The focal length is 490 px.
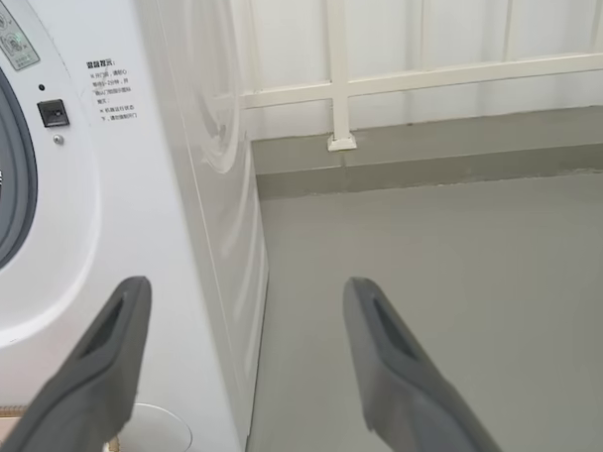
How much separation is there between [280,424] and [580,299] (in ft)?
1.76

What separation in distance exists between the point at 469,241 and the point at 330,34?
0.60 meters

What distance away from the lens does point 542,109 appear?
56.25 inches

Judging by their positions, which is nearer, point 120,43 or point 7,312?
point 120,43

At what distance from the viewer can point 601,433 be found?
625mm

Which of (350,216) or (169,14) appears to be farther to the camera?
(350,216)

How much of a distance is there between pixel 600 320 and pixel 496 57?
0.78 m

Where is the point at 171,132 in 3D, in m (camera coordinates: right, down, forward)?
(-0.108, -0.078, 0.397)

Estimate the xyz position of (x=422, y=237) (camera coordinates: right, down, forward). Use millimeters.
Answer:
(248, 25, 1071)

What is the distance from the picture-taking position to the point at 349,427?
25.81 inches

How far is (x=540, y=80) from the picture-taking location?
54.90 inches

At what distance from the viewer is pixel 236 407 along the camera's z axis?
0.56 meters

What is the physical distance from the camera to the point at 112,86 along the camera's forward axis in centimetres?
36.1

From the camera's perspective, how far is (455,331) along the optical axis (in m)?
0.81

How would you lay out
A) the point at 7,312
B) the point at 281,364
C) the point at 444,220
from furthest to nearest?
the point at 444,220 > the point at 281,364 > the point at 7,312

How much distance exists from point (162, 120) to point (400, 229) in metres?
0.81

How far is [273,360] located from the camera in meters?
0.78

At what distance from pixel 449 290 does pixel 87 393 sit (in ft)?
2.91

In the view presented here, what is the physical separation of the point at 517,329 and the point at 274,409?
0.40m

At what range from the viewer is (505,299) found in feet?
2.85

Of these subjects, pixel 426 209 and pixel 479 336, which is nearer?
pixel 479 336

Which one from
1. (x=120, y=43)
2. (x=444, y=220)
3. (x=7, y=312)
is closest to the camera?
(x=120, y=43)

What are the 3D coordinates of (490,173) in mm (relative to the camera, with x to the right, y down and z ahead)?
(449, -124, 1257)
